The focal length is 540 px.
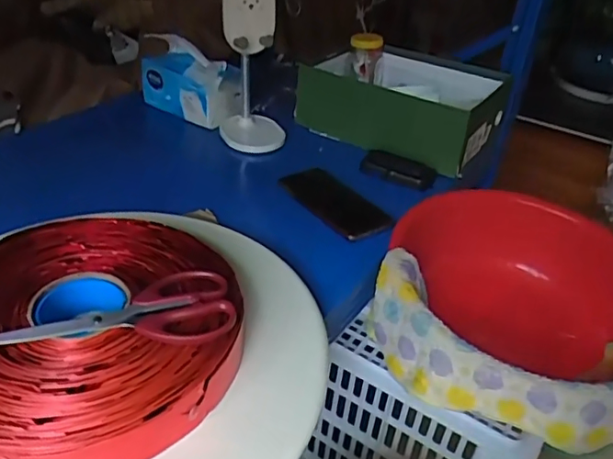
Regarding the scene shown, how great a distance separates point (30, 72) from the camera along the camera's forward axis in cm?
126.8

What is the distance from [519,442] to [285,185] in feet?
1.425

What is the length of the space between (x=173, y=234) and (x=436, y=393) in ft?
1.044

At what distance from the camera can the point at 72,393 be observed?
1.279ft

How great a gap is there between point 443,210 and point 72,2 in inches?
49.38

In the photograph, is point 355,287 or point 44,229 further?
point 355,287

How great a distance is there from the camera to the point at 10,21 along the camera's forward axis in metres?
1.704

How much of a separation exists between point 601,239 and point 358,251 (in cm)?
34.2

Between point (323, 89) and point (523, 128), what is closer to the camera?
point (323, 89)

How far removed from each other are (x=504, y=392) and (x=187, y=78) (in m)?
0.677

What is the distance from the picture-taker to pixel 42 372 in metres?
0.402

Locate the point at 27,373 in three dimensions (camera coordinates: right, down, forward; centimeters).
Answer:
(-20.8, 10.7, 40.0)

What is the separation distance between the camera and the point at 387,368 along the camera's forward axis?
647 millimetres

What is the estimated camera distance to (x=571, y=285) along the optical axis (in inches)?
29.68

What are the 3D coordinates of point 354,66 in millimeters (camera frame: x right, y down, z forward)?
(91, -311, 1025)

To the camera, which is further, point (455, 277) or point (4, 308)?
point (455, 277)

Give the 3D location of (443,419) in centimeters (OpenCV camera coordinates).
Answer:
(15.3, 21.2, 60.4)

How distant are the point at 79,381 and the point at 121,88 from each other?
0.942 m

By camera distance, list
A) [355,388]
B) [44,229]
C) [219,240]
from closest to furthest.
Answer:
[44,229] < [219,240] < [355,388]

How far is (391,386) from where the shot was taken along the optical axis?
2.082 feet

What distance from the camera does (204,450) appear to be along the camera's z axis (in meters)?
0.406

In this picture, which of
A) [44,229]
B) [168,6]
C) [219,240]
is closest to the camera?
[44,229]

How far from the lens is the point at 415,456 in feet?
2.278
